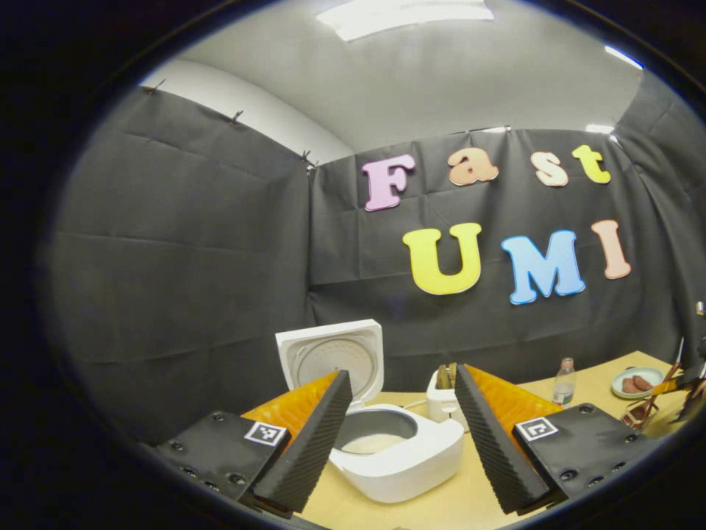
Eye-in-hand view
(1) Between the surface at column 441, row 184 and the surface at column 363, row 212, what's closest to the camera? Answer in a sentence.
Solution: The surface at column 441, row 184 sits closer.
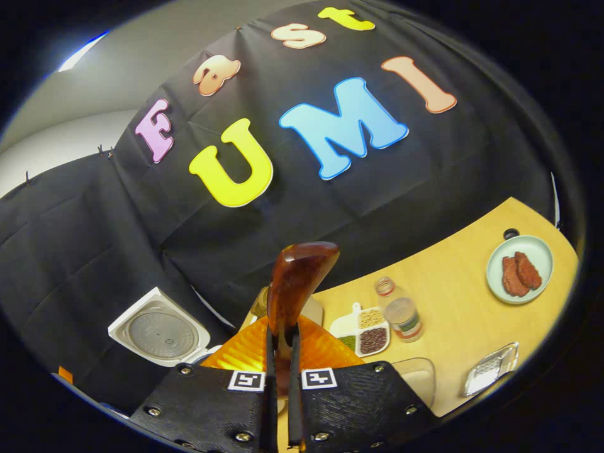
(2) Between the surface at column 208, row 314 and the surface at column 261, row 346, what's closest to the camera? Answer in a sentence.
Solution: The surface at column 261, row 346 sits closer.
